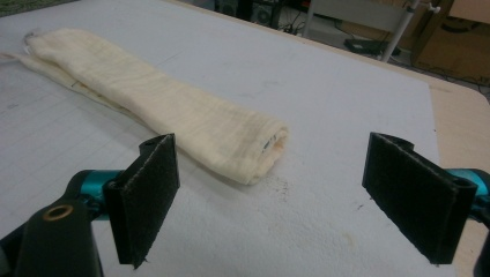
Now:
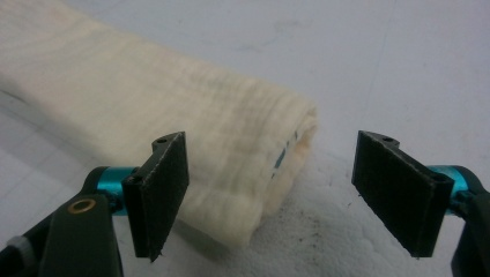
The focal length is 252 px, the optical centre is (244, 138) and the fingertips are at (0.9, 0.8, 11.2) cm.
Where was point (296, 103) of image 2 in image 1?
[276, 122]
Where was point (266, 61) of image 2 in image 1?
[258, 103]
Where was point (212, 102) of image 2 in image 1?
[230, 120]
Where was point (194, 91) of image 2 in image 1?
[219, 115]
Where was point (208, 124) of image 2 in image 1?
[228, 130]
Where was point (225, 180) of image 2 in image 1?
[238, 153]
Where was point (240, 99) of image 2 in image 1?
[247, 120]
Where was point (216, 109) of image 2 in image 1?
[233, 124]
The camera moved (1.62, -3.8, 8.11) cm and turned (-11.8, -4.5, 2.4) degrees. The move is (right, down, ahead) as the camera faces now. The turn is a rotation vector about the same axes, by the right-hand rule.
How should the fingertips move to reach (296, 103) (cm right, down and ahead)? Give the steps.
Same point in image 1: (276, 122)
Lens distortion: small
Corrected for the turn = (276, 122) rotated by (11.8, 4.5, -2.4) degrees = (296, 66)
Disparity in y = 66 - 103 = -37 px
Pixels from centre = 66 - 138 = -72 px
Depth = (focal length * move down - pixels from centre * move ahead) / disparity = (252 * (-3.8) - (-72) * 8.11) / (-37) = (-957.6 - (-583.92)) / (-37) = -373.68 / (-37) = 10.1 cm
Right of the camera = (x - centre x) * depth / focal length = (296 - 244) * 10.1 / 252 = 2.1 cm
Down from the camera = (y - centre y) * depth / focal length = (103 - 138) * 10.1 / 252 = -1.4 cm
Offset = (right, down, depth) - fingertips = (2.1, -1.4, 10.1) - (0.9, 0.8, 11.2) = (1.2, -2.2, -1.1) cm
Would the fingertips close on that exact spot? no
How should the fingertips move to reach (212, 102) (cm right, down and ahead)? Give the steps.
Same point in image 1: (230, 120)
Lens distortion: small
Corrected for the turn = (230, 120) rotated by (11.8, 4.5, -2.4) degrees = (248, 67)
Disparity in x = 248 - 212 = 36 px
Pixels from centre = 248 - 244 = 4 px
Depth = (focal length * move right - pixels from centre * move ahead) / disparity = (252 * 1.62 - 4 * 8.11) / 36 = (408.24 - 32.44) / 36 = 375.8 / 36 = 10.4 cm
Right of the camera = (x - centre x) * depth / focal length = (212 - 244) * 10.4 / 252 = -1.3 cm
Down from the camera = (y - centre y) * depth / focal length = (102 - 138) * 10.4 / 252 = -1.5 cm
Offset = (right, down, depth) - fingertips = (-1.3, -1.5, 10.4) - (0.9, 0.8, 11.2) = (-2.2, -2.3, -0.8) cm
Would the fingertips close on that exact spot? no
